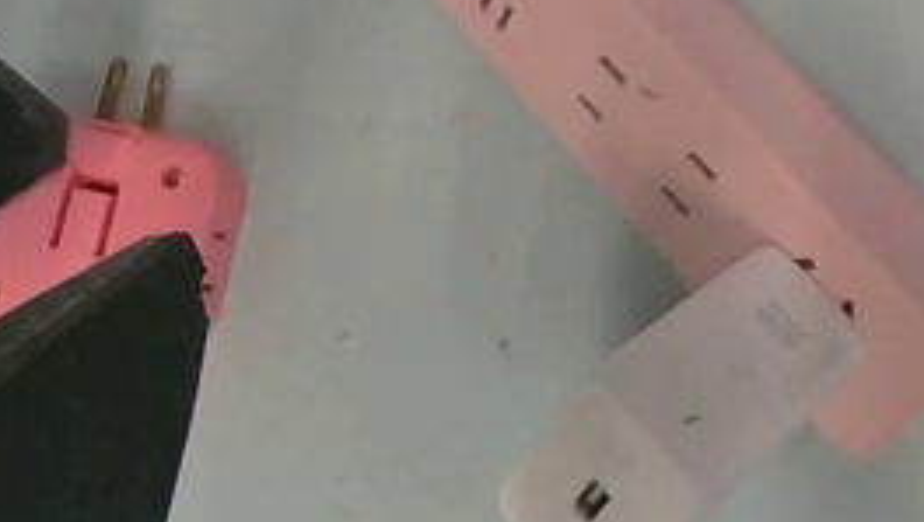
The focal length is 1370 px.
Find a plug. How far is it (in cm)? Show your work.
Location: (740, 366)
Endpoints: (612, 357), (741, 486)
Apparent size = √((741 − 612)² + (486 − 357)²) = 182 px
True size ≈ 3.2 cm
Distance from the camera = focal length × true size ÷ apparent size = 1370 × 3.2 ÷ 182 = 24.1 cm
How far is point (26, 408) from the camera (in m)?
0.11
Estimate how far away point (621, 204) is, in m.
0.30
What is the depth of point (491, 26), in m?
0.31
